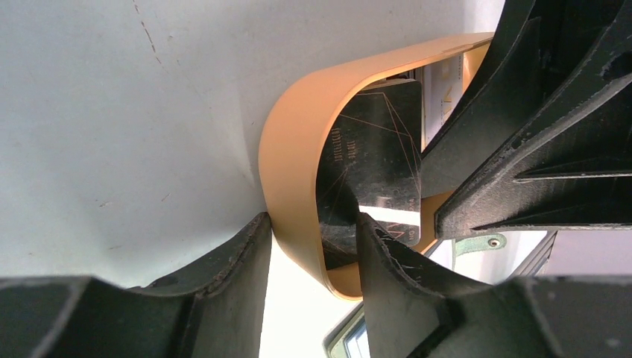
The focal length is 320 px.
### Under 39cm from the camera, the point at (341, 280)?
Yep.

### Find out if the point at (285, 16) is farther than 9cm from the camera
Yep.

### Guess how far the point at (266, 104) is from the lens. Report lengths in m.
Approximately 0.136m.

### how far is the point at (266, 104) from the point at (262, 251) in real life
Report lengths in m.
Estimated: 0.062m.

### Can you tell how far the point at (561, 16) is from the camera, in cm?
14.2cm or so.

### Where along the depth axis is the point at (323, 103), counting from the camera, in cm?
Looks like 11.8cm.

